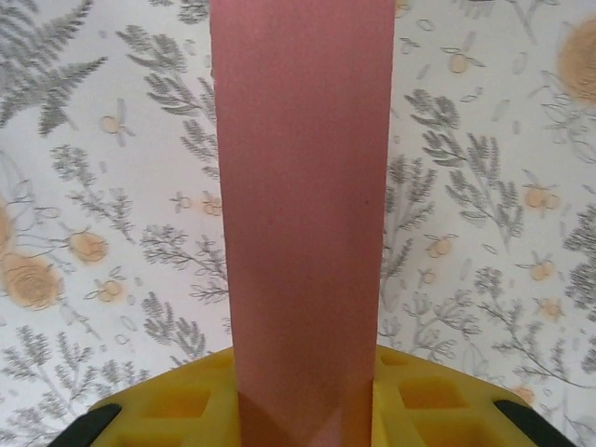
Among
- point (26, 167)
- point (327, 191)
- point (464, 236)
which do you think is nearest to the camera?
point (327, 191)

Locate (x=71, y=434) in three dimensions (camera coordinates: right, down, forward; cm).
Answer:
(-3.5, 3.3, 5.5)

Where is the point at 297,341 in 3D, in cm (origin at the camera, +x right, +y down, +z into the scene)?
(-0.1, 2.1, 6.6)

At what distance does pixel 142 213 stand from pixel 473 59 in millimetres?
190

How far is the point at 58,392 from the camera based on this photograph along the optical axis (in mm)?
213

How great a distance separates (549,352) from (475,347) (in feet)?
0.176

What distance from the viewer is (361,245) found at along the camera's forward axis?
0.063 m

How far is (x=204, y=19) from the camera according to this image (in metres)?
0.170

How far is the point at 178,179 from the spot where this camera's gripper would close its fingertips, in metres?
0.128

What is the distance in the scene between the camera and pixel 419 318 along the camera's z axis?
22.2 cm

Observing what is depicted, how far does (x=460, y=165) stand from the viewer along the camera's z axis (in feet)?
0.655

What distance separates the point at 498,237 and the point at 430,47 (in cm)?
11.4

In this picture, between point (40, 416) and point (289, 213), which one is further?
point (40, 416)

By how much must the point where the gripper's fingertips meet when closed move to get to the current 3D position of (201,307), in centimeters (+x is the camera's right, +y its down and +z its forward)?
(-5.8, 1.3, 11.4)

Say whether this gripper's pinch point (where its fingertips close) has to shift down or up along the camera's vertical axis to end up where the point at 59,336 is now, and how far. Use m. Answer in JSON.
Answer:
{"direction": "down", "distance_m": 0.029}

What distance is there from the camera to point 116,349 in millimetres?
209

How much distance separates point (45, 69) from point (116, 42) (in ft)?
0.118

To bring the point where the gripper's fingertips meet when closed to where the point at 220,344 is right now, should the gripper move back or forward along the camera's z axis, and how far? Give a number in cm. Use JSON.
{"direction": "forward", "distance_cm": 12.1}

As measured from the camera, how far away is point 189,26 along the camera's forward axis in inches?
6.70

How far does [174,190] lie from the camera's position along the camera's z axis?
0.619 feet

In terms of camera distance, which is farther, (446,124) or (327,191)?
(446,124)

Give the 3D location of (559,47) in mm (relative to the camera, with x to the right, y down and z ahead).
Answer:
(135, -92, 188)

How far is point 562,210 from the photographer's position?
0.212 meters

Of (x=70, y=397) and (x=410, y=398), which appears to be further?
(x=70, y=397)

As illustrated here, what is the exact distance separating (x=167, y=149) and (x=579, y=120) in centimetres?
22.4

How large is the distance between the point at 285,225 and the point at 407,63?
0.157m

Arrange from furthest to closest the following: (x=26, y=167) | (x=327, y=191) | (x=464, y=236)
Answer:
(x=464, y=236) > (x=26, y=167) > (x=327, y=191)
